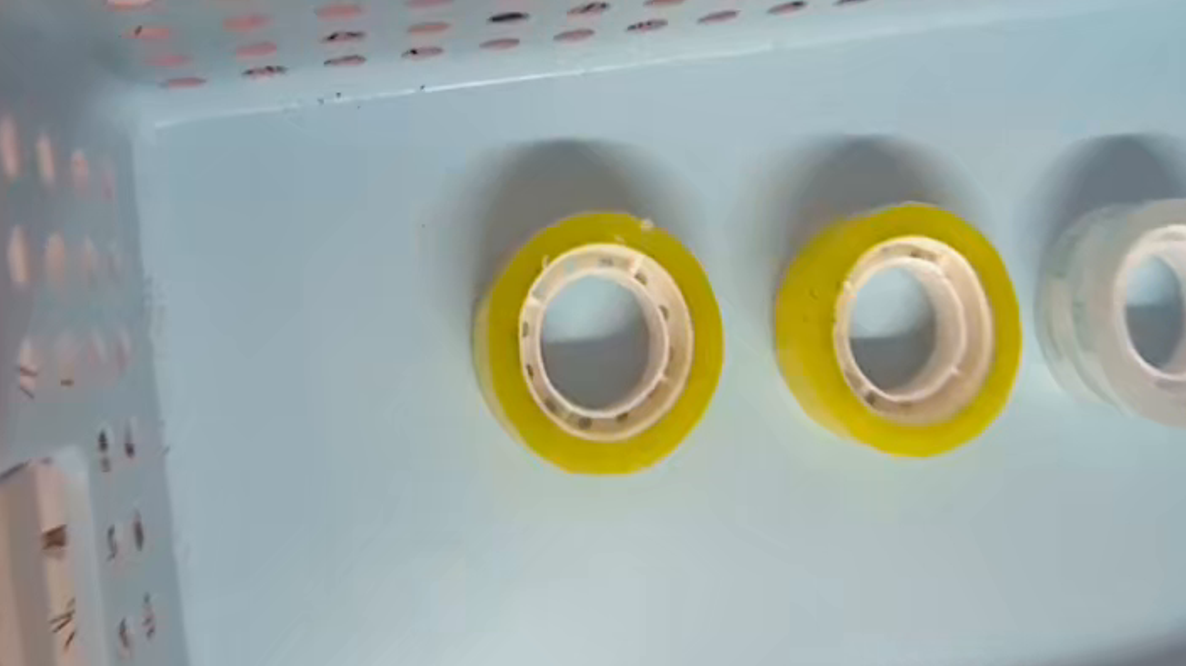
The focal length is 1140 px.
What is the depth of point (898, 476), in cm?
24.8
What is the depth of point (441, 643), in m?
0.23
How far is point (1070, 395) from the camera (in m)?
0.26
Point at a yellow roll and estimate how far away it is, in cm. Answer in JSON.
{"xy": [915, 420], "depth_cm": 23.3}
